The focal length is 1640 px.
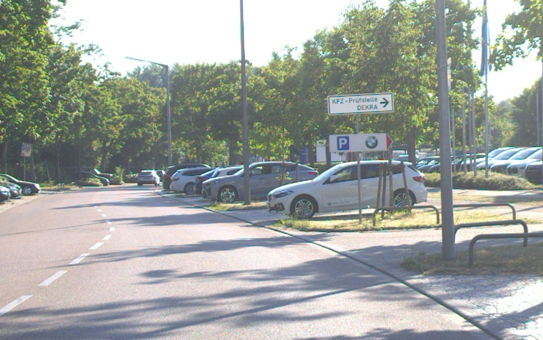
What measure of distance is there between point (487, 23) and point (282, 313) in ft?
151

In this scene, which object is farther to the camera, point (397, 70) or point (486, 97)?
point (486, 97)

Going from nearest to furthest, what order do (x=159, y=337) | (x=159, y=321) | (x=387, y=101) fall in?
1. (x=159, y=337)
2. (x=159, y=321)
3. (x=387, y=101)

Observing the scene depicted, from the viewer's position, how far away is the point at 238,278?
71.0ft

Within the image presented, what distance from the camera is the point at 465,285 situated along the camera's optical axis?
19628 mm

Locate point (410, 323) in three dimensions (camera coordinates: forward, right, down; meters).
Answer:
(15.39, 1.30, 1.43)

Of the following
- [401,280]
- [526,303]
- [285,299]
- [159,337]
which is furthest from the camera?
[401,280]

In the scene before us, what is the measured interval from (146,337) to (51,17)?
150 feet

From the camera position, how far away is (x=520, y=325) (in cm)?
1492

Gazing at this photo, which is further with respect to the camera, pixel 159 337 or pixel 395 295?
pixel 395 295

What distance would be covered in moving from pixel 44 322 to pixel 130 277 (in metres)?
6.41

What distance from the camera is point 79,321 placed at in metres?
15.8

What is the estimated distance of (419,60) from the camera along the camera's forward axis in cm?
3851

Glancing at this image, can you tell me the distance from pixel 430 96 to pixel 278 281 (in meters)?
18.9

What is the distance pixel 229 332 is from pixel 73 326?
1621 millimetres

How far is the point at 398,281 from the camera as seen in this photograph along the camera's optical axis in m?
21.0

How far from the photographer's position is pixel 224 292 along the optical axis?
19.2 metres

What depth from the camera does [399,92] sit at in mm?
37464

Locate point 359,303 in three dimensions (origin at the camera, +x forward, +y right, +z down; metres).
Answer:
(17.63, 0.94, 1.42)

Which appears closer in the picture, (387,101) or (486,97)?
(387,101)

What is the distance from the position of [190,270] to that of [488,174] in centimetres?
4679

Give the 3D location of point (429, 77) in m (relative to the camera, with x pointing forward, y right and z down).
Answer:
(39.34, 3.78, -2.21)

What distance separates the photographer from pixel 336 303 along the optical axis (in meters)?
17.6
